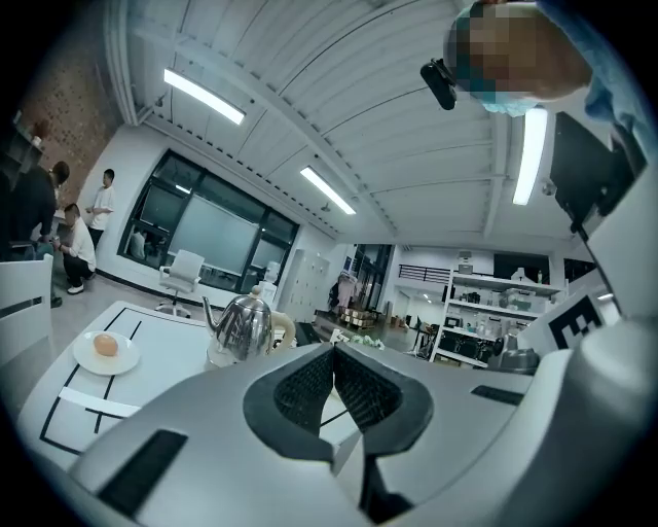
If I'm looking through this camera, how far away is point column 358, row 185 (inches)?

90.5 in

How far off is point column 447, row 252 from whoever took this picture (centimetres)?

549.4 cm

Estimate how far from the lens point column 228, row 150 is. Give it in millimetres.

2202 mm

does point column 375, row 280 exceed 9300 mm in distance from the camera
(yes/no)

no

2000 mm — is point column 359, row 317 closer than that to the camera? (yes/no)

no

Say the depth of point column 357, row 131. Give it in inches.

58.2 in

